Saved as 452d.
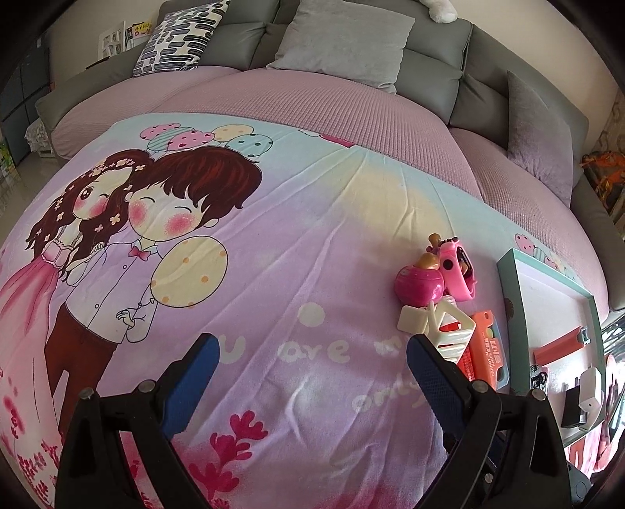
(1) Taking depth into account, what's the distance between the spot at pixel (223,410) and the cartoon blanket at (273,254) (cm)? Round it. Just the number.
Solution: 12
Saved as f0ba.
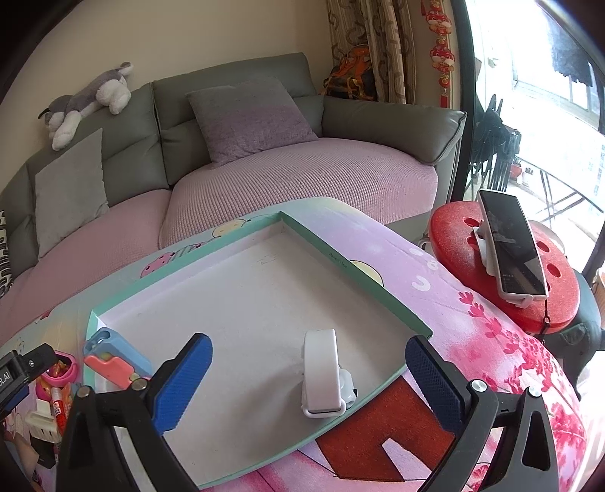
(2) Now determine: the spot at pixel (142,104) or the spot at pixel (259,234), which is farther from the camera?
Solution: spot at pixel (142,104)
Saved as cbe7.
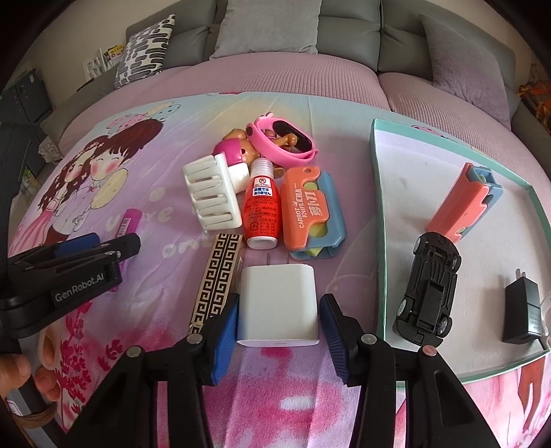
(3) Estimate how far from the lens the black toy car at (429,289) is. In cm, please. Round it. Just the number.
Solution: 9
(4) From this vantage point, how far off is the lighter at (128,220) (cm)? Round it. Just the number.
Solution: 17
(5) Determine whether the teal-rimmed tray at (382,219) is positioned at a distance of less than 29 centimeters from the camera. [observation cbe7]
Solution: Yep.
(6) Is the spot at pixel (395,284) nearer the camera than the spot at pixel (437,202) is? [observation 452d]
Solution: Yep.
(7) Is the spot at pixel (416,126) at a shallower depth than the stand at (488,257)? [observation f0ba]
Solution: Nope.
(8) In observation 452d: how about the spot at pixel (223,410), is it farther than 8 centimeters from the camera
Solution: Yep.
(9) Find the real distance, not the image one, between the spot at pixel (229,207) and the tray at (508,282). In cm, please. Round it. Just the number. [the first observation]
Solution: 29
